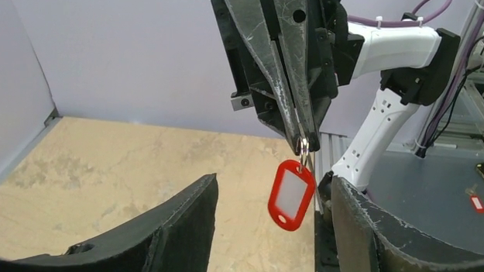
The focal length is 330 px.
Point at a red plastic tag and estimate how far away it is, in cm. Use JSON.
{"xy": [294, 184], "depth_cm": 16.4}
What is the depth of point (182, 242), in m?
0.096
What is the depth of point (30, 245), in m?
0.632
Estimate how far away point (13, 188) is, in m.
0.724
